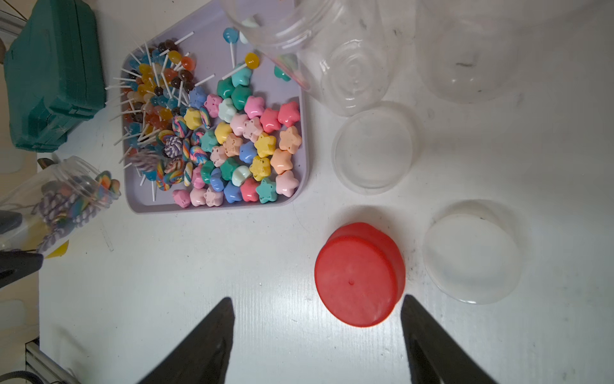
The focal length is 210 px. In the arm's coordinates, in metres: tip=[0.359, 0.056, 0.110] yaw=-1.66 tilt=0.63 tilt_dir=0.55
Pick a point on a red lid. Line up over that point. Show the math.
Red lid: at (356, 279)
Going straight down, the gripper lands at: (351, 263)
Offset right in the image ≈ 0.004 m
Offset up in the image ≈ -0.011 m
Image right, in the arm's axes = (cos(yaw), sin(yaw)) = (cos(-1.66), sin(-1.66)) = (-0.089, -0.996)
Image up, in the arm's axes = (-sin(yaw), cos(yaw)) = (0.996, -0.089)
Move = offset right × image right + offset up × image up = 0.004 × (-0.089, -0.996) + (-0.011) × (0.996, -0.089) = (-0.011, -0.003) m
Goal = tip + move = (0.359, 0.056) + (-0.011, -0.003) = (0.348, 0.053) m
Length of the move = √((-0.011)² + (-0.003)²) = 0.011 m
Already lined up (within 0.02 m)? 0.011 < 0.02, so yes
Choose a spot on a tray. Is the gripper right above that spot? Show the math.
Tray: at (212, 53)
Going straight down, the gripper lands at: (351, 263)
Offset right in the image ≈ -0.176 m
Offset up in the image ≈ 0.206 m
Image right, in the arm's axes = (cos(yaw), sin(yaw)) = (cos(-1.66), sin(-1.66)) = (-0.089, -0.996)
Image up, in the arm's axes = (-sin(yaw), cos(yaw)) = (0.996, -0.089)
Move = offset right × image right + offset up × image up = -0.176 × (-0.089, -0.996) + 0.206 × (0.996, -0.089) = (0.221, 0.157) m
Goal = tip + move = (0.359, 0.056) + (0.221, 0.157) = (0.580, 0.213) m
Length of the move = √(0.221² + 0.157²) = 0.271 m
Lined up (within 0.02 m)? 0.271 ≥ 0.02, so no
